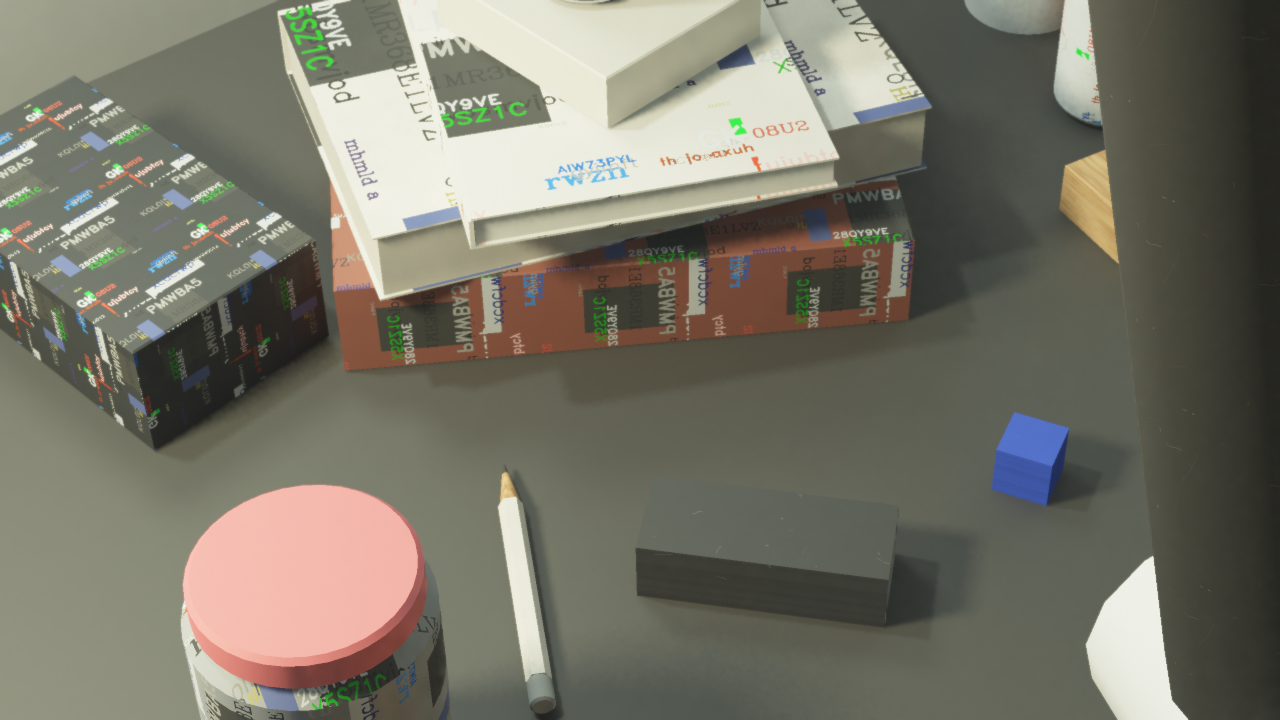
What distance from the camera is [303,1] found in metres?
1.23

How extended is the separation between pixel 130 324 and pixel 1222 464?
0.50m

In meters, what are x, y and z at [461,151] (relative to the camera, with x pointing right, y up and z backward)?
(-0.073, 0.086, -0.980)

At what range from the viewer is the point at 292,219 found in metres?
1.10

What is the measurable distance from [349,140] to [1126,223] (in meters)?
0.49

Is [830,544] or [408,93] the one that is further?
[408,93]

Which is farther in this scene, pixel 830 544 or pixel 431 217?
pixel 431 217

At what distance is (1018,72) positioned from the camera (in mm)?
1173

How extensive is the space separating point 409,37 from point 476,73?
59 millimetres

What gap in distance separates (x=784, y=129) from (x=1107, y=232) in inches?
6.86

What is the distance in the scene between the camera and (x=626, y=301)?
101.7 centimetres

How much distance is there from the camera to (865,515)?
3.029 feet

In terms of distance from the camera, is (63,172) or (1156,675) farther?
(63,172)

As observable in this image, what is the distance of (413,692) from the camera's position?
77.9 centimetres

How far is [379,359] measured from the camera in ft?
3.36

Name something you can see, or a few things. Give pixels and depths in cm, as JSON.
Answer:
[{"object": "box", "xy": [143, 266], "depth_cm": 99.2}, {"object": "jar", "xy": [314, 612], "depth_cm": 76.0}]

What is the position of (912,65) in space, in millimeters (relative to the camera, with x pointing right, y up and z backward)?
(135, 146, -1179)

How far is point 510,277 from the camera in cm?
100.0
